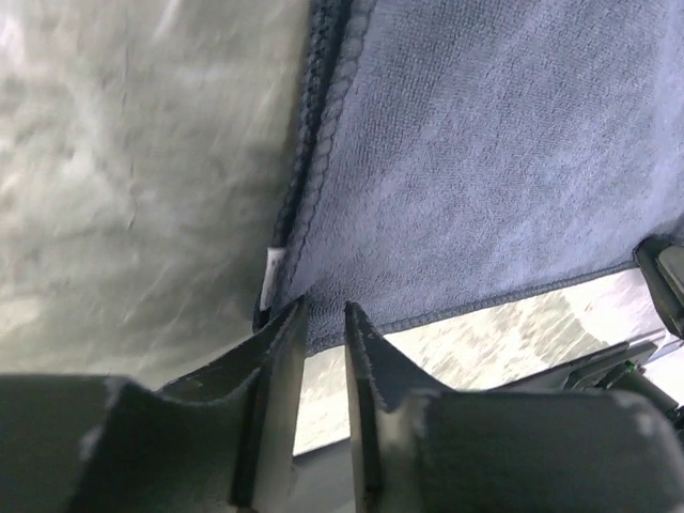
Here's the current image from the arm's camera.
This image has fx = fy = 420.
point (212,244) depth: 119 millimeters.
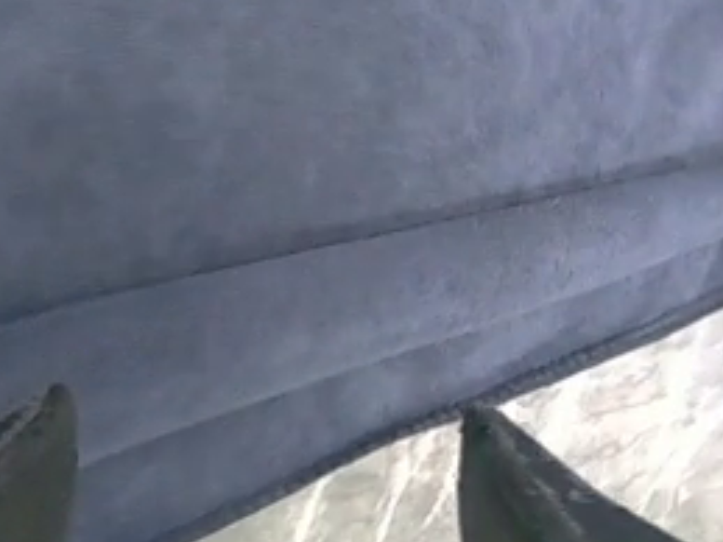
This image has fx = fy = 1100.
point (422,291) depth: 271 millimeters.
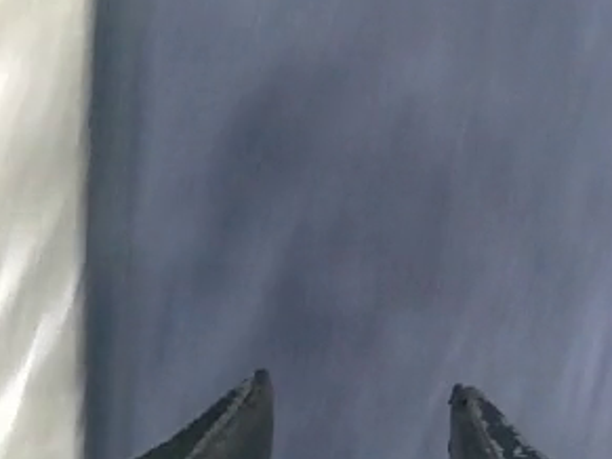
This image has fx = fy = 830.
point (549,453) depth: 247 millimeters.
